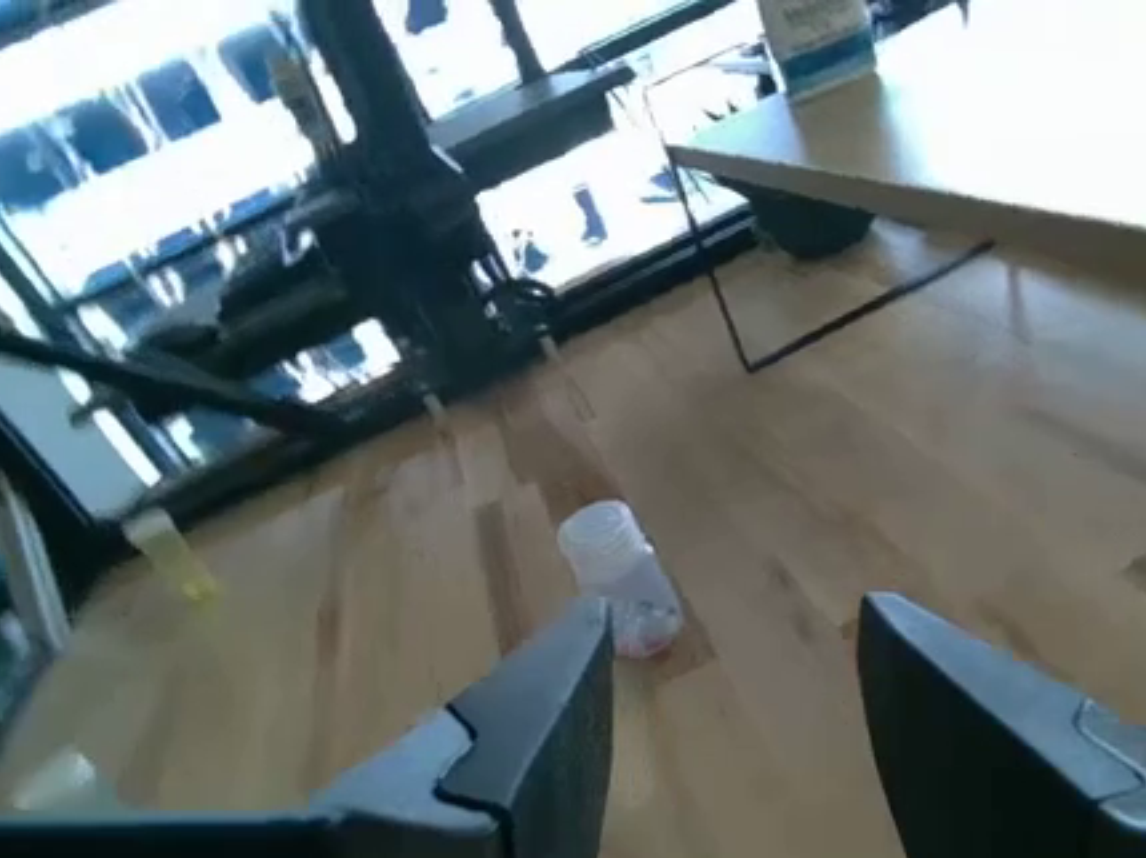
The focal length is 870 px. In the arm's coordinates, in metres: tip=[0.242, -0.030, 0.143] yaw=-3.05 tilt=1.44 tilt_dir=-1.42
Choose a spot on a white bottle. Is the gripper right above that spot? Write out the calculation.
White bottle: at (600, 536)
Going straight down, the gripper lands: below the picture
Error right in the picture ≈ -0.081 m
Error up in the picture ≈ 0.202 m
Picture right, in the arm's axes = (cos(yaw), sin(yaw)) = (cos(-3.05), sin(-3.05)) = (-0.996, -0.091)
Picture up, in the arm's axes = (-sin(yaw), cos(yaw)) = (0.091, -0.996)
Move = error right × picture right + error up × picture up = -0.081 × (-0.996, -0.091) + 0.202 × (0.091, -0.996) = (0.099, -0.194) m
New position = tip + move = (0.242, -0.030) + (0.099, -0.194) = (0.341, -0.224) m
Distance to move = √(0.099² + (-0.194)²) = 0.218 m
Lined up (within 0.02 m)? 0.218 ≥ 0.02, so no
